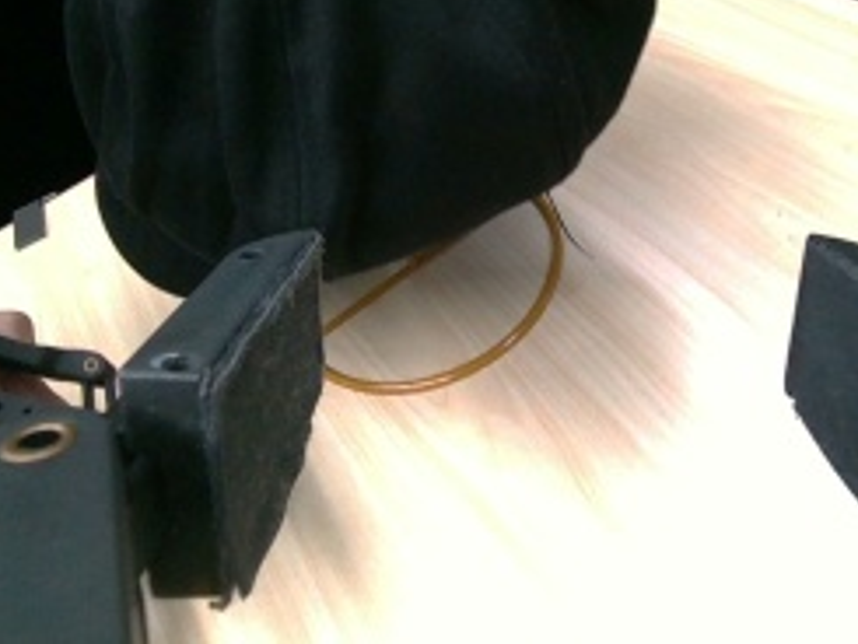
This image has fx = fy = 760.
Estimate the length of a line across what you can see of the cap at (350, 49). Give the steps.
Real span ≈ 19.6 cm
Endpoints: (68, 49), (639, 49)
Span in pixels = 639 − 68 = 571 px
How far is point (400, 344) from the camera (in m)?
0.39
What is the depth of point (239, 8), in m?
0.22
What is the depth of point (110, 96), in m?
0.25
